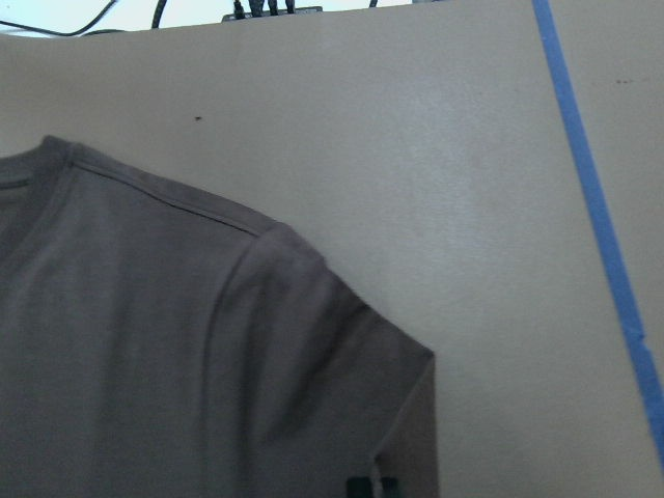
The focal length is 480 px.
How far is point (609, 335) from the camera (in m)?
0.22
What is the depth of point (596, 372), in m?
0.21
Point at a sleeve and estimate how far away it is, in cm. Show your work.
Position in the image: (335, 383)
Opposite edges: (238, 362), (432, 359)
Size in pixels = sqrt((432 - 238)**2 + (362 - 359)**2) = 194 px
True size ~ 9.1 cm
Distance = focal length * true size / size in pixels = 480 * 9.1 / 194 = 22.5 cm
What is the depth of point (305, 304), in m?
0.24
